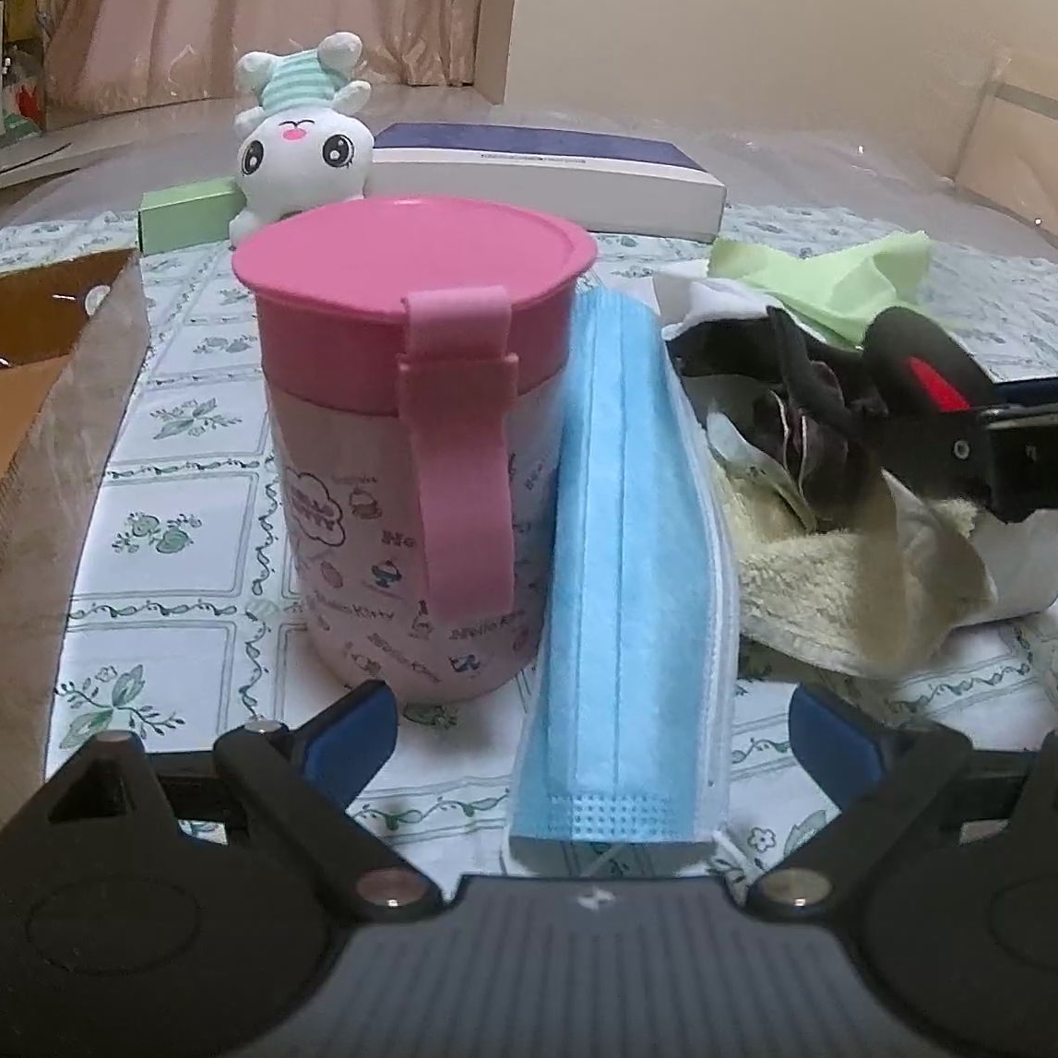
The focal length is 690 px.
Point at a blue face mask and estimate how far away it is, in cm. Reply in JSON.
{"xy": [625, 744], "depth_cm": 15.7}
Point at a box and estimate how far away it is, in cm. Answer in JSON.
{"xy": [37, 374], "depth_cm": 31.4}
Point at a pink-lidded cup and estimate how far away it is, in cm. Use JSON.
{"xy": [410, 320], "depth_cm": 12.3}
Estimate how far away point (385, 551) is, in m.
0.17
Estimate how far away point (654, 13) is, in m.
1.16
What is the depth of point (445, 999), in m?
0.04
